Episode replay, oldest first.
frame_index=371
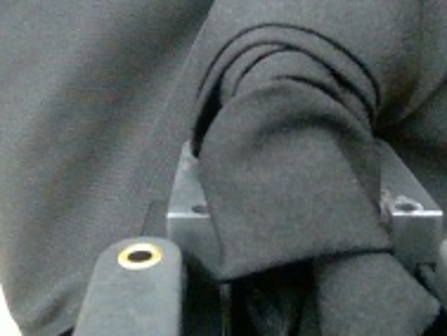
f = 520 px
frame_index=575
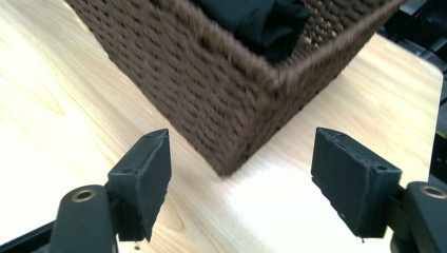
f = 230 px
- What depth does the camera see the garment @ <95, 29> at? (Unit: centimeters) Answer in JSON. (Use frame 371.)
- {"value_cm": 13.7}
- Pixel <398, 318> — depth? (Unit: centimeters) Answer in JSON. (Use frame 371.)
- {"value_cm": 6.7}
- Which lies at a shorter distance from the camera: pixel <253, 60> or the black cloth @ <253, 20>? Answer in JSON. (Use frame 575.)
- {"value": "pixel <253, 60>"}
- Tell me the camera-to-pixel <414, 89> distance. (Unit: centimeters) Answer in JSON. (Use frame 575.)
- {"value_cm": 35.3}
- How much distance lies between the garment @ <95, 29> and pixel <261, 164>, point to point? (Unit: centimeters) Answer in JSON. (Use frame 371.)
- {"value_cm": 8.2}
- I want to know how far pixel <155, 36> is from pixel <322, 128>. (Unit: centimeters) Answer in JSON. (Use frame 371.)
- {"value_cm": 7.6}
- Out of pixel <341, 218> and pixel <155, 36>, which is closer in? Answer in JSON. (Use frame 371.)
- {"value": "pixel <341, 218>"}
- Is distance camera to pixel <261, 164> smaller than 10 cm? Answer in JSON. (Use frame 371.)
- {"value": true}
